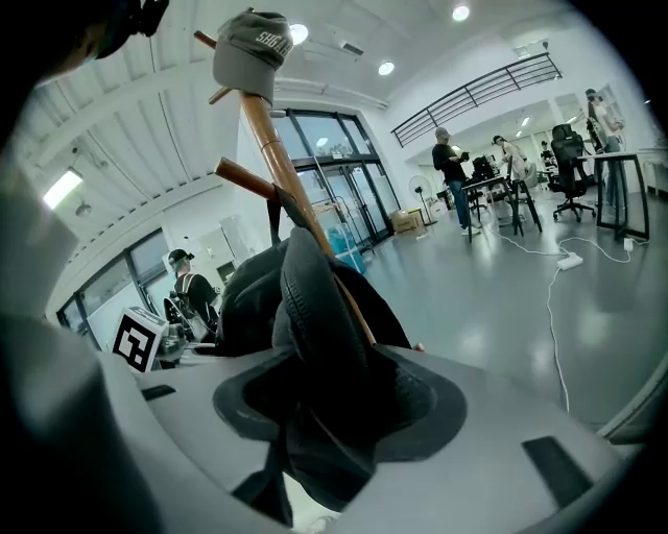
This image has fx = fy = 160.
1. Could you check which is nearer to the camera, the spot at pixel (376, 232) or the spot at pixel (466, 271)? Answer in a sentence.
Of the spot at pixel (376, 232) and the spot at pixel (466, 271), the one in front from the camera's view is the spot at pixel (466, 271).
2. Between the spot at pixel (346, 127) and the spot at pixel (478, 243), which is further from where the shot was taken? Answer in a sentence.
In terms of distance to the camera, between the spot at pixel (478, 243) and the spot at pixel (346, 127) the larger belongs to the spot at pixel (346, 127).
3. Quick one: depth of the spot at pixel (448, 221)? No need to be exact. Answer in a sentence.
The estimated depth of the spot at pixel (448, 221) from the camera is 3.5 meters.
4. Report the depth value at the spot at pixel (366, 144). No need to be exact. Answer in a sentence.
From the viewpoint of this photo, the spot at pixel (366, 144) is 4.6 meters away.
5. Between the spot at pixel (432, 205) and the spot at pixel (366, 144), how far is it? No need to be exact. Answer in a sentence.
Taking depth into account, the spot at pixel (366, 144) and the spot at pixel (432, 205) are 3.1 meters apart.
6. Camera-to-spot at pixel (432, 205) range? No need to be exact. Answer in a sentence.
The depth at the spot at pixel (432, 205) is 4.7 meters.
